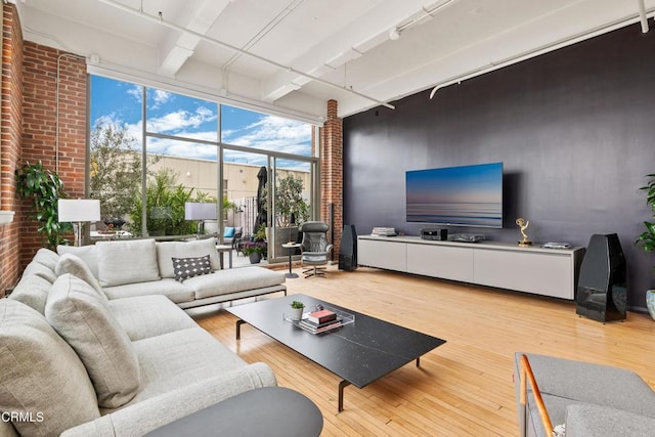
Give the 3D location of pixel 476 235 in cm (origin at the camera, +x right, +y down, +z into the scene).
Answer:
(230, 27, 480)

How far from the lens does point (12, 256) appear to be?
11.0 feet

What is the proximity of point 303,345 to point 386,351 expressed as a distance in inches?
22.2

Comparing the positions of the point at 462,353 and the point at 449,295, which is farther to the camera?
the point at 449,295

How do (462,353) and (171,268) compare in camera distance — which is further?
(171,268)

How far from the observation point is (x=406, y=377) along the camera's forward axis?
2.23 m

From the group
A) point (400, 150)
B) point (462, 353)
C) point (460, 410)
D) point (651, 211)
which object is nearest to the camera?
point (460, 410)

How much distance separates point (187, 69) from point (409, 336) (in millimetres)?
5330

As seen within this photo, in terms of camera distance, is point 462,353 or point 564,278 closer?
point 462,353

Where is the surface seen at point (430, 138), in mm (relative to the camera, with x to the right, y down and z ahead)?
(1863, -1446, 5641)

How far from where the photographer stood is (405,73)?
18.9 ft

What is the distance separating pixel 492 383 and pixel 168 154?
17.5ft

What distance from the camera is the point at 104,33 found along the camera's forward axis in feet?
14.5

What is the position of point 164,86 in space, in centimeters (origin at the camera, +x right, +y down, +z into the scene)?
(-260, -210, 496)

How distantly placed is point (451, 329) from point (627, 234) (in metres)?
2.54

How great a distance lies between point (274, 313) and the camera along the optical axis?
9.14 ft

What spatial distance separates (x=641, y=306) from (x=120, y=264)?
19.4 feet

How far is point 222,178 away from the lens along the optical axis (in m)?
5.82

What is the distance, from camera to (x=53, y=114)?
405 centimetres

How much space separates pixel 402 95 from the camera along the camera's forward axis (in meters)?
5.88

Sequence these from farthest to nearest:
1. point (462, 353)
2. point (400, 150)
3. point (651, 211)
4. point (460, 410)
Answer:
point (400, 150), point (651, 211), point (462, 353), point (460, 410)

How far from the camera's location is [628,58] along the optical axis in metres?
3.69

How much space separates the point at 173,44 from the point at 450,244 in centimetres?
496
